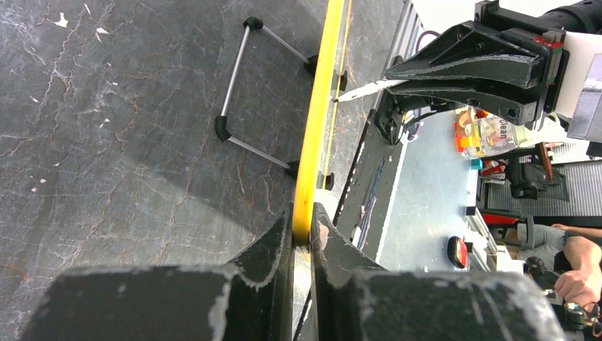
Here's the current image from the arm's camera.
Input: For alignment with the folding metal stand at (253, 24), what lateral step should the arm take? Tell me briefly.
Output: Maybe 5.7 cm left.
Input: Distance from the jaw tips to the folding metal stand at (253, 24) along the approach axis? Tell me briefly.
Output: Approximately 27.8 cm.
Input: Operator check: the marker at (375, 87) left or right of TCP? Tell me briefly.
Output: Should be right.
Input: By how much should the gripper move forward to bring its tips level with the marker at (375, 87)? Tell me briefly.
Output: The marker at (375, 87): 17.2 cm.
